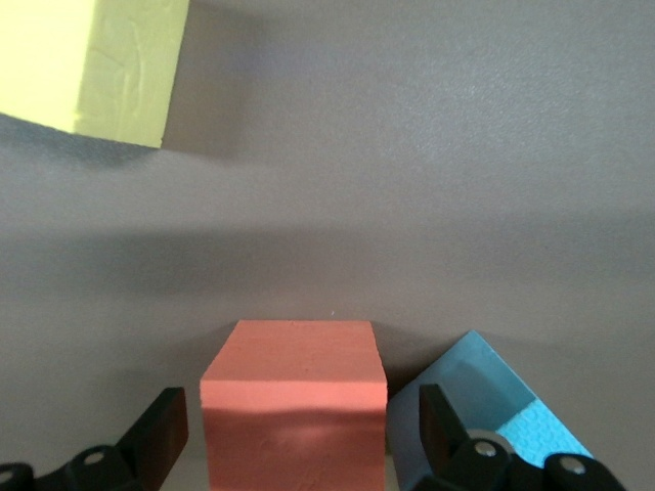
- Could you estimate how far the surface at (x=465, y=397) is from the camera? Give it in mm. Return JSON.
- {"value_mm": 153}
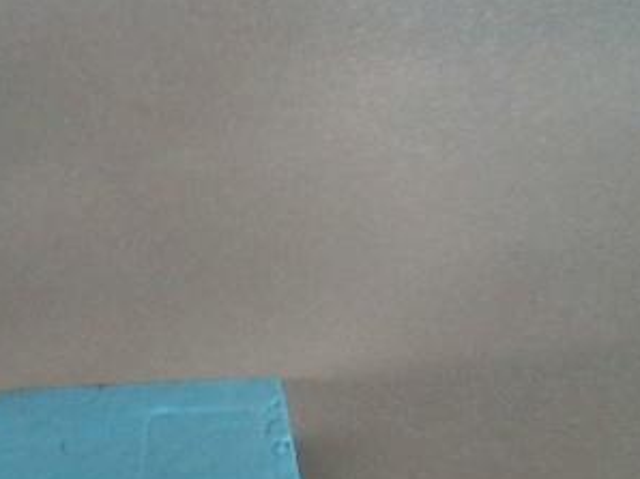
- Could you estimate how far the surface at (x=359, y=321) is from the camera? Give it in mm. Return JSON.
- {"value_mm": 166}
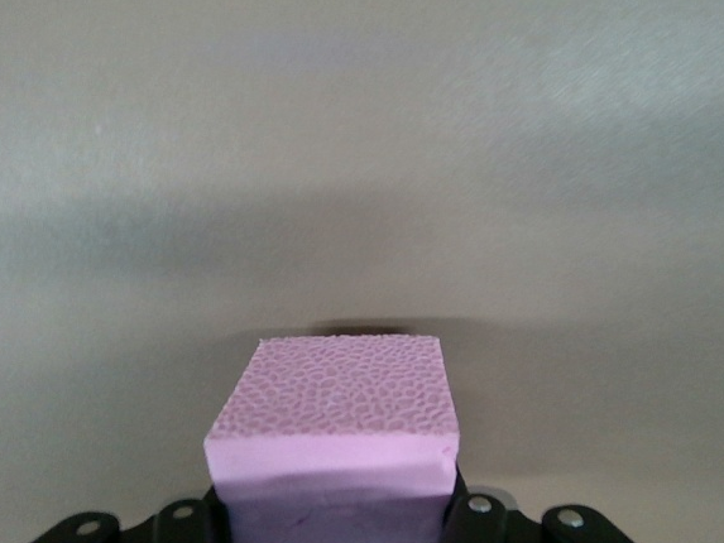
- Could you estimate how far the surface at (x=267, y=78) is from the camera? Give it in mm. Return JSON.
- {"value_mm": 174}
